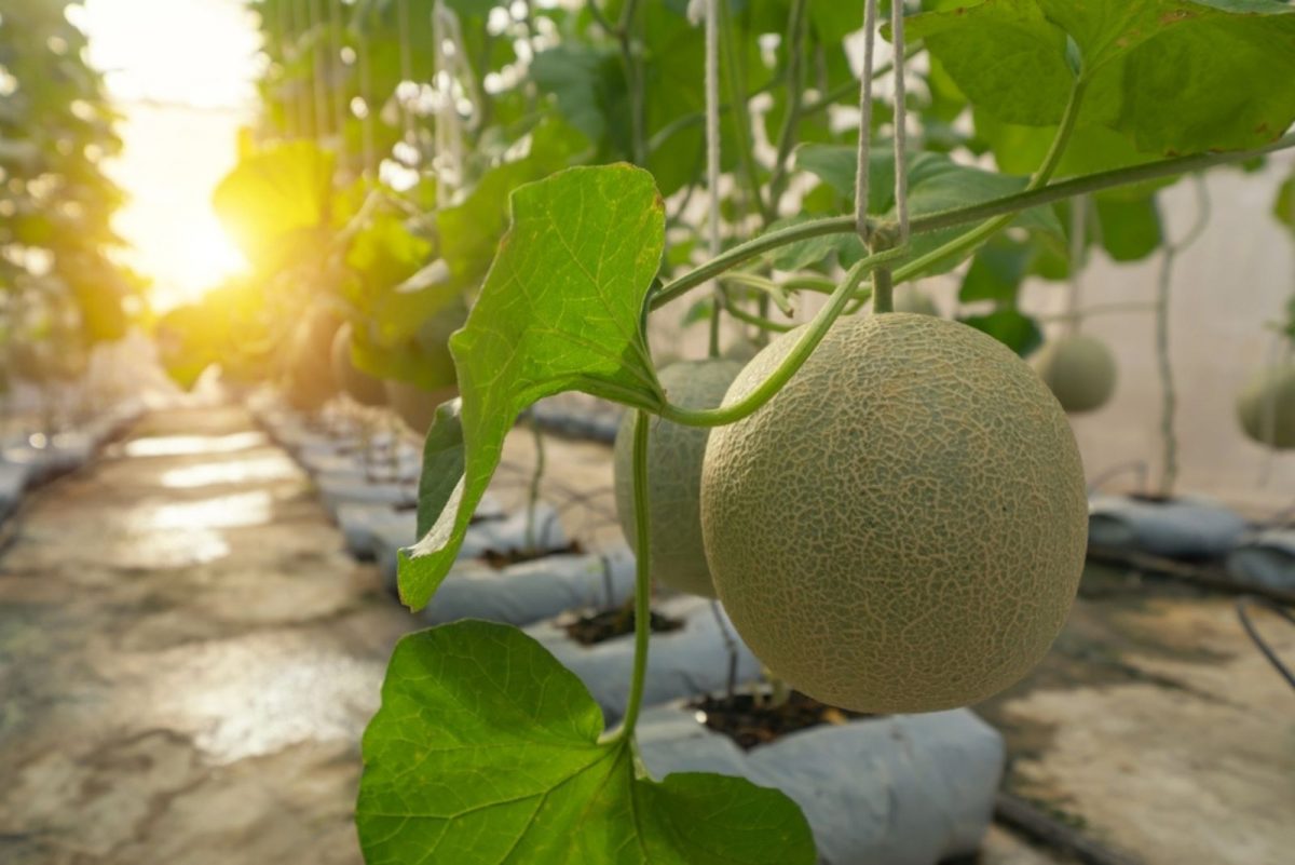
Question: checking depth order, the hanging leaf located at (548, 332) or the green stem branching located at (639, 579) nearer the camera?
Answer: hanging leaf

Question: how far away is the hanging leaf located at (548, 332) from the spot at (888, 677)
(Unit: centimetres) Leave out the unit.
Answer: 18.0

Question: Give the depth of the unripe green melon located at (896, 514) relative to the camera. (Unit: centimetres) Leave out the unit.
Answer: 47.0

Question: What's the distance between the spot at (858, 353) and the green stem branching located at (639, 579)? (Unit: centimetres) Leave out the unit.
Answer: 12.7

Question: I'd like to know the distance between the unripe green melon located at (896, 514) and the spot at (937, 627). (Unit: centimetres) Leave out the unit.
Answer: 4.4

